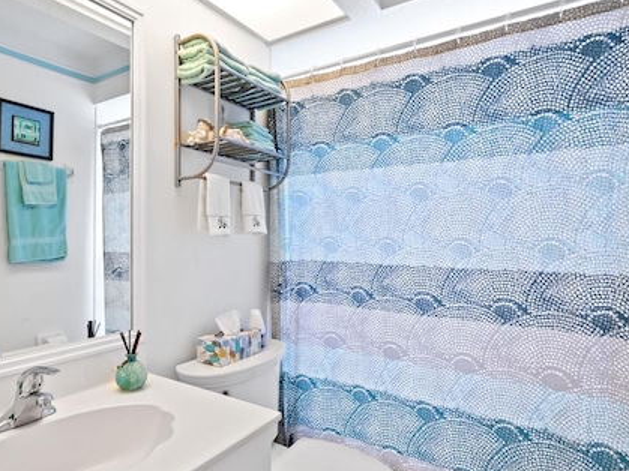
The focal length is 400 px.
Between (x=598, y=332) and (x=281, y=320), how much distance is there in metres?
1.18

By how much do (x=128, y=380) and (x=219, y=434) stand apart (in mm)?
381

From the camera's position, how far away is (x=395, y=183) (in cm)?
166

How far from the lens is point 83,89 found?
1.10m

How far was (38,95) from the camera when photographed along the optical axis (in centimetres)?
100

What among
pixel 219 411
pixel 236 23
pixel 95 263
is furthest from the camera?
pixel 236 23

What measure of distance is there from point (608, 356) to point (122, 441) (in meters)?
1.46

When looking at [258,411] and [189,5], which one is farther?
[189,5]

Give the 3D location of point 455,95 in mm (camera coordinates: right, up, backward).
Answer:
(521, 532, -1560)

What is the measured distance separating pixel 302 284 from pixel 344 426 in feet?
2.11

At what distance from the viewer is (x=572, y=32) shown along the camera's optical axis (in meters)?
1.40

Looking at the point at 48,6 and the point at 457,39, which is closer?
the point at 48,6

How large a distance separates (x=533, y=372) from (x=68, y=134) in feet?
5.50

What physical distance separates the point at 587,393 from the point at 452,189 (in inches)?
31.0

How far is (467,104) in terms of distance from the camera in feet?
5.06

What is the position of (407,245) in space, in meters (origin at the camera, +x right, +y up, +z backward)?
(0.36, -0.04, -1.64)

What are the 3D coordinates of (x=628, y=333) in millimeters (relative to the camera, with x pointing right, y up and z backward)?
(946, -299, -1332)

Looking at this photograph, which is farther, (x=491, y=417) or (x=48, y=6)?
(x=491, y=417)

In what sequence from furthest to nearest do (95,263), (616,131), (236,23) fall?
(236,23)
(616,131)
(95,263)

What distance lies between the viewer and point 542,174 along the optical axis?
4.74 ft

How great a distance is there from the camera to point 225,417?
93 centimetres

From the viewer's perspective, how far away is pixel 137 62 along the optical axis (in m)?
1.22

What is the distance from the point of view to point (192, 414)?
37.2 inches
